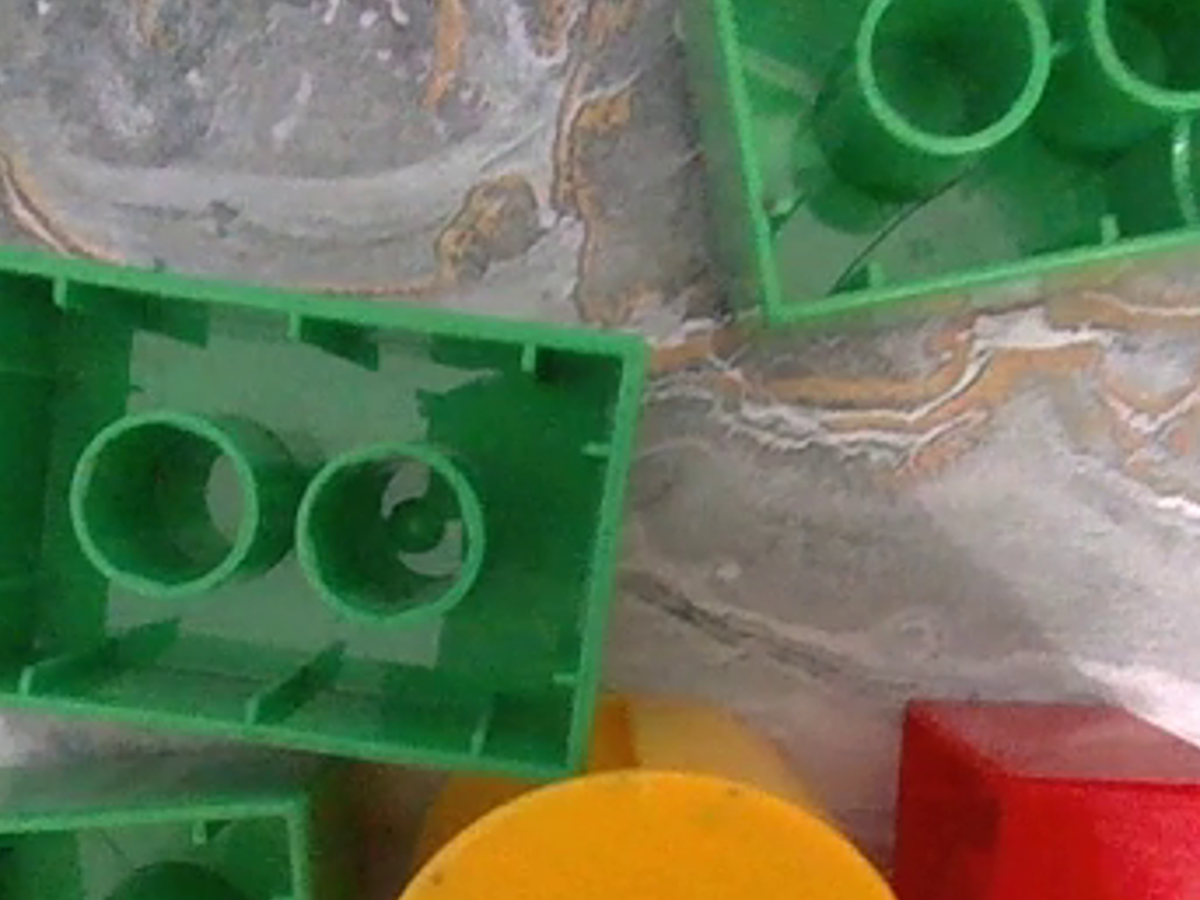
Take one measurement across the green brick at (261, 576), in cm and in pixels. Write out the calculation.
Real size ≈ 3.1 cm
Edge pixels: (239, 736), (300, 295)
Size in the image = √((300 - 239)² + (736 - 295)²) = 445 px
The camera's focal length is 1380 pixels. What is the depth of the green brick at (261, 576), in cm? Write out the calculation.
Distance from the camera = focal length · real size / size in the image = 1380 · 3.1 / 445 = 9.6 cm
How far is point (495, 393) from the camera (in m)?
0.115
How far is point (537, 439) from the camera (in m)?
0.115
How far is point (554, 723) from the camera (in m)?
0.106
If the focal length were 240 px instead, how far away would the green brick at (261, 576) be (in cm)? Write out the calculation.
Distance from the camera = focal length · real size / size in the image = 240 · 3.1 / 445 = 1.7 cm
